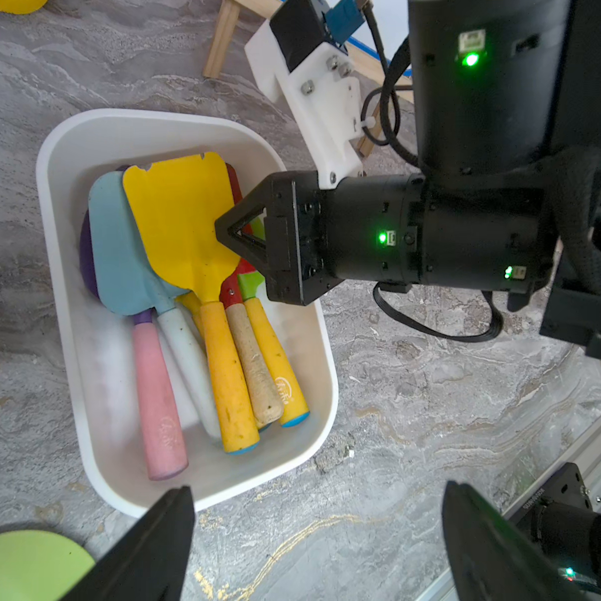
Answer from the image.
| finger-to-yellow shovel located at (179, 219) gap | 19.9 centimeters |
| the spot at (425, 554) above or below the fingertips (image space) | below |
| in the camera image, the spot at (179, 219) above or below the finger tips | above |
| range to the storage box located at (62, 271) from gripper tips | 18.7 centimeters |
